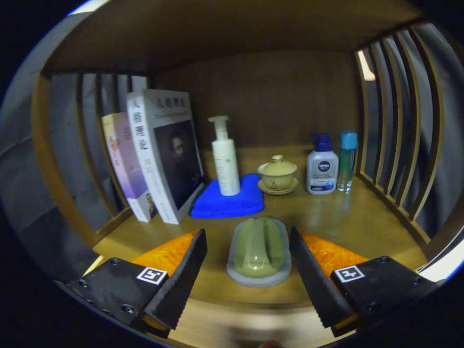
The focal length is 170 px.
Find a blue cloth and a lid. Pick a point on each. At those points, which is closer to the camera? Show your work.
Blue cloth: at (216, 205), depth ≈ 30.4 cm
Lid: at (280, 167), depth ≈ 34.7 cm
Comparison: 30.4 < 34.7
Closer to the camera: blue cloth
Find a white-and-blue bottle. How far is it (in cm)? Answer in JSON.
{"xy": [323, 159], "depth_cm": 30.9}
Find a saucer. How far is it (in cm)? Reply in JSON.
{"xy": [266, 189], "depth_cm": 36.0}
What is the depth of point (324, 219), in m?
0.262
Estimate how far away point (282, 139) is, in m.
0.408
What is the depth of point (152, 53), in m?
0.232
